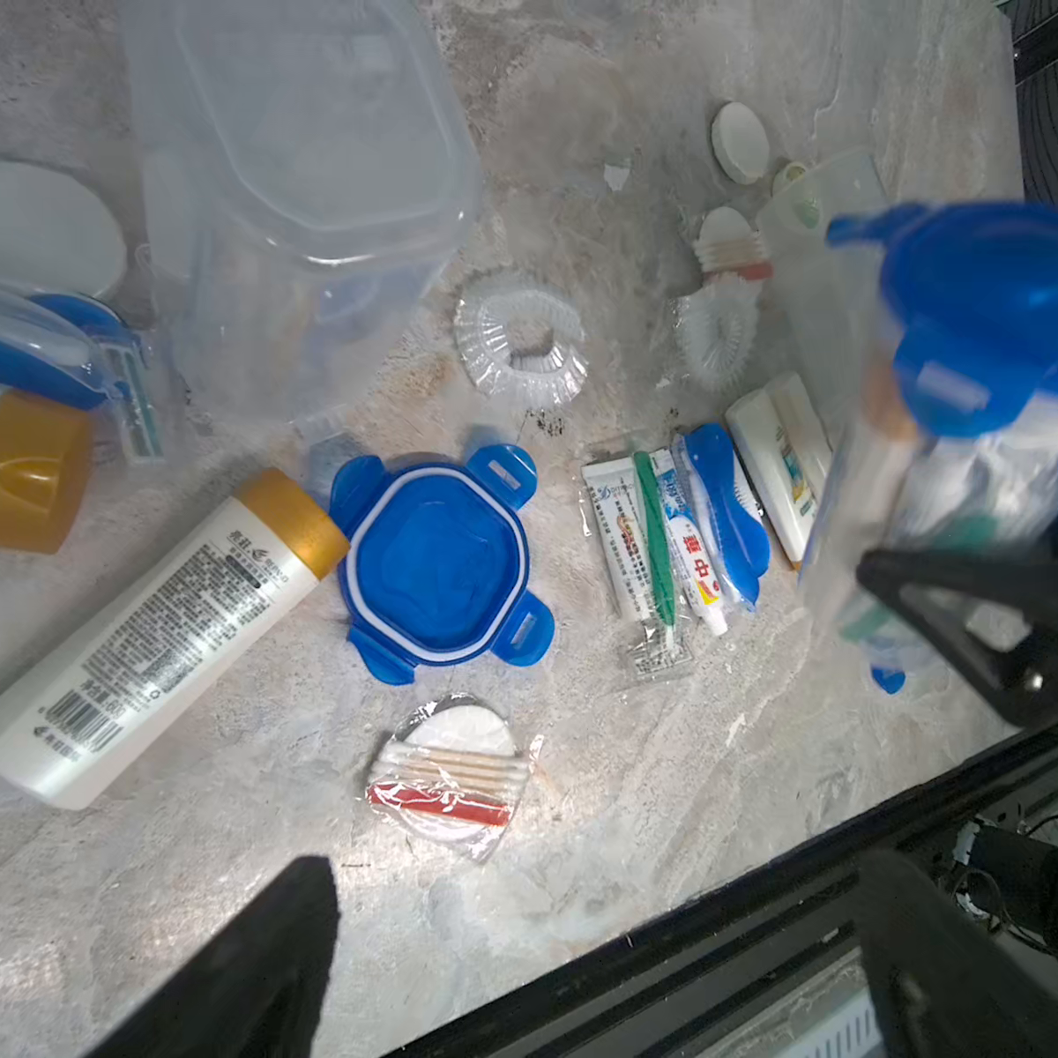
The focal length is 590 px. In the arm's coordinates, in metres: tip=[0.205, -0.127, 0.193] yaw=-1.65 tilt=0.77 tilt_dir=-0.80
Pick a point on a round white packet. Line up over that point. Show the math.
Round white packet: pixel (451, 778)
Going straight down, the gripper lands at: (356, 700)
Gap right in the picture ≈ 0.041 m
Gap up in the picture ≈ -0.035 m
Picture right, in the arm's axes = (cos(yaw), sin(yaw)) = (cos(-1.65), sin(-1.65)) = (-0.079, -0.997)
Picture up, in the arm's axes = (-sin(yaw), cos(yaw)) = (0.997, -0.079)
Move = gap right × picture right + gap up × picture up = 0.041 × (-0.079, -0.997) + (-0.035) × (0.997, -0.079) = (-0.038, -0.038) m
New position = tip + move = (0.205, -0.127) + (-0.038, -0.038) = (0.167, -0.165) m
Distance to move = √((-0.038)² + (-0.038)²) = 0.054 m
Lined up before the move (within 0.02 m)? 0.054 ≥ 0.02, so no
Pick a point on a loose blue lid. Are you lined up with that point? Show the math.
Loose blue lid: pixel (437, 558)
Going straight down, the gripper lands at: (356, 700)
Gap right in the picture ≈ 0.034 m
Gap up in the picture ≈ 0.058 m
Picture right, in the arm's axes = (cos(yaw), sin(yaw)) = (cos(-1.65), sin(-1.65)) = (-0.079, -0.997)
Picture up, in the arm's axes = (-sin(yaw), cos(yaw)) = (0.997, -0.079)
Move = gap right × picture right + gap up × picture up = 0.034 × (-0.079, -0.997) + 0.058 × (0.997, -0.079) = (0.055, -0.038) m
New position = tip + move = (0.205, -0.127) + (0.055, -0.038) = (0.260, -0.165) m
Distance to move = √(0.055² + (-0.038)²) = 0.067 m
Lined up (within 0.02 m)? 0.067 ≥ 0.02, so no
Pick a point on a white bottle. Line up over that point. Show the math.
White bottle: pixel (161, 631)
Going straight down, the gripper lands at: (356, 700)
Gap right in the picture ≈ -0.068 m
Gap up in the picture ≈ 0.031 m
Picture right, in the arm's axes = (cos(yaw), sin(yaw)) = (cos(-1.65), sin(-1.65)) = (-0.079, -0.997)
Picture up, in the arm's axes = (-sin(yaw), cos(yaw)) = (0.997, -0.079)
Move = gap right × picture right + gap up × picture up = -0.068 × (-0.079, -0.997) + 0.031 × (0.997, -0.079) = (0.036, 0.065) m
New position = tip + move = (0.205, -0.127) + (0.036, 0.065) = (0.241, -0.062) m
Distance to move = √(0.036² + 0.065²) = 0.074 m
Lined up before the move (within 0.02 m)? 0.074 ≥ 0.02, so no
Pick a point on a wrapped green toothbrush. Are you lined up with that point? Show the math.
Wrapped green toothbrush: pixel (652, 541)
Going straight down, the gripper lands at: (356, 700)
Gap right in the picture ≈ 0.154 m
Gap up in the picture ≈ 0.069 m
Picture right, in the arm's axes = (cos(yaw), sin(yaw)) = (cos(-1.65), sin(-1.65)) = (-0.079, -0.997)
Picture up, in the arm's axes = (-sin(yaw), cos(yaw)) = (0.997, -0.079)
Move = gap right × picture right + gap up × picture up = 0.154 × (-0.079, -0.997) + 0.069 × (0.997, -0.079) = (0.057, -0.159) m
New position = tip + move = (0.205, -0.127) + (0.057, -0.159) = (0.262, -0.286) m
Distance to move = √(0.057² + (-0.159)²) = 0.169 m
Lined up (within 0.02 m)? 0.169 ≥ 0.02, so no
